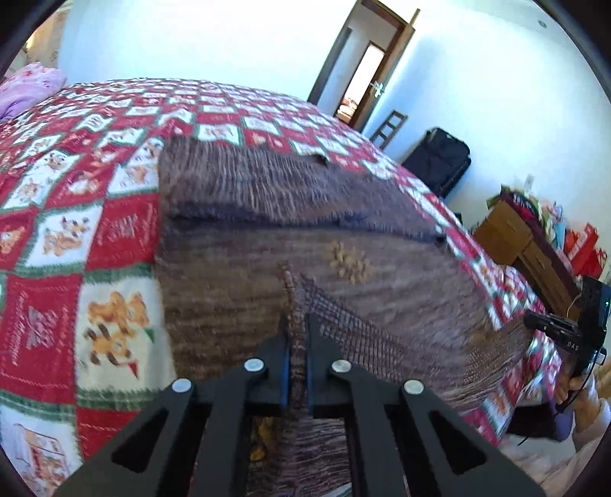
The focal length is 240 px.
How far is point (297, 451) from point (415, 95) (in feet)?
9.521

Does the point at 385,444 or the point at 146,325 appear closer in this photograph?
the point at 385,444

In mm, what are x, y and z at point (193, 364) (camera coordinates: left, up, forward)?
(58, -57, 111)

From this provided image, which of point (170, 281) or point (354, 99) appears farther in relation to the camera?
point (354, 99)

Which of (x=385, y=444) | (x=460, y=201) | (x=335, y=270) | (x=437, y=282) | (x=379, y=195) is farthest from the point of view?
(x=460, y=201)

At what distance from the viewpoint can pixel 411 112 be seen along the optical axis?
1.943 m

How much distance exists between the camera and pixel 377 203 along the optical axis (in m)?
0.346

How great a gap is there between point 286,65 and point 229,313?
240.8cm

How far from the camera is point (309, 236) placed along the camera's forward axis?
0.741 ft

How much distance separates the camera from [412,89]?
1861 millimetres

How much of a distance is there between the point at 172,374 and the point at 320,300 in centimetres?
11.7

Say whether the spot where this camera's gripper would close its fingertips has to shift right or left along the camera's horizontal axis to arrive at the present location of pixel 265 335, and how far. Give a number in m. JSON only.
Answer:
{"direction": "left", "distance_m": 0.021}

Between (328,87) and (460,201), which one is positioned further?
(328,87)

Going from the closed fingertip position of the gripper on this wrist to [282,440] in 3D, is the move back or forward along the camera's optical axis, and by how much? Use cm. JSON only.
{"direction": "back", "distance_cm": 3.3}

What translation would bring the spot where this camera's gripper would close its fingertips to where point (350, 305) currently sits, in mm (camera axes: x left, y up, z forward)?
(-43, -2, 55)

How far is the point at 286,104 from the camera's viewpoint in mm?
782

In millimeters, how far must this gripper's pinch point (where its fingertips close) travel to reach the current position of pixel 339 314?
54

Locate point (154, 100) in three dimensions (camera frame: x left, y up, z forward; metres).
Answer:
(0.390, 0.434, 0.429)

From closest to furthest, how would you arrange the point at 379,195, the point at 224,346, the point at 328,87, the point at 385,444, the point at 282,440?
the point at 385,444, the point at 282,440, the point at 224,346, the point at 379,195, the point at 328,87

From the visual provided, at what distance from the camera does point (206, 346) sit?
12.1cm

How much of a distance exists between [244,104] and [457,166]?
5.949 feet

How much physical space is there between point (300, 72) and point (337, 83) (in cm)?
218.3

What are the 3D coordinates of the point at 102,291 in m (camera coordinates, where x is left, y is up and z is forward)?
(0.133, -0.021, 0.116)

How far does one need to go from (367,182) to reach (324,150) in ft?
0.503

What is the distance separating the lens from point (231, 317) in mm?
140

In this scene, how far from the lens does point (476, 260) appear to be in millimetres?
389

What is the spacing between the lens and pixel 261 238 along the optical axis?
199 mm
